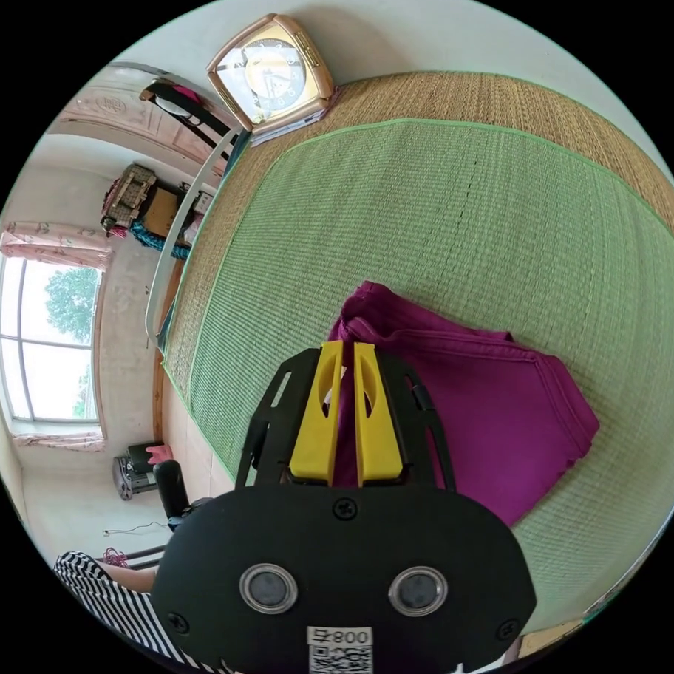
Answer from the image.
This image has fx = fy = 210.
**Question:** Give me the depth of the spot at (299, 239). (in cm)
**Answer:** 25.9 centimetres.

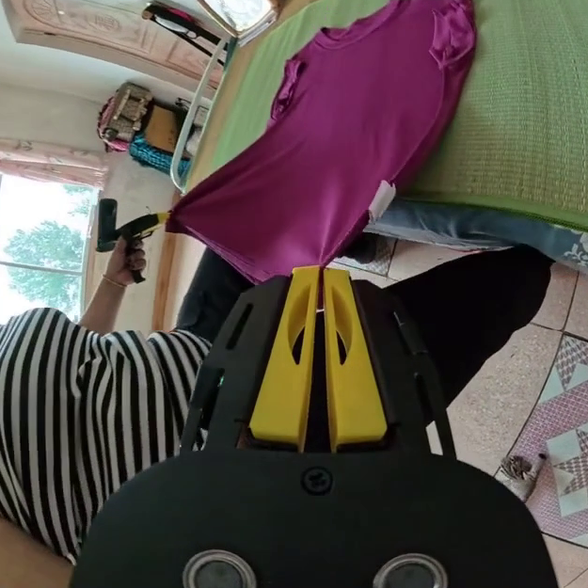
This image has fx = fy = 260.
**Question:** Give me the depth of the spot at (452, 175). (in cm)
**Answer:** 24.1 centimetres.

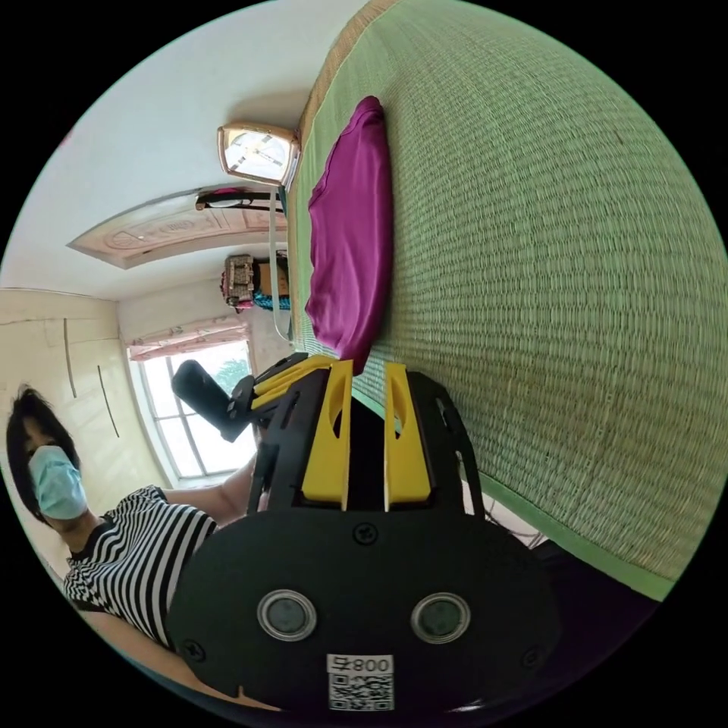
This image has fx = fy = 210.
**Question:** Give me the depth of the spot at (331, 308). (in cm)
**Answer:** 29.4 centimetres.

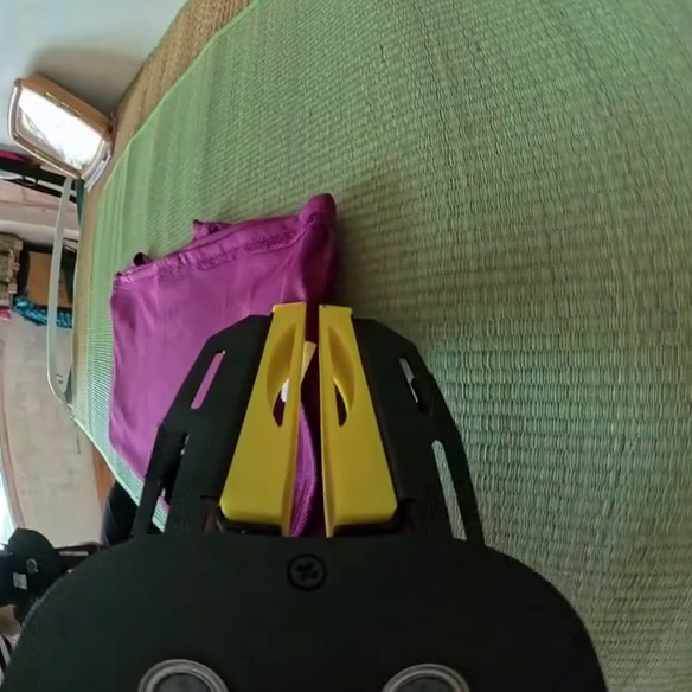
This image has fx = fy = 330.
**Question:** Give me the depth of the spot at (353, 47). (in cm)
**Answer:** 16.9 centimetres.

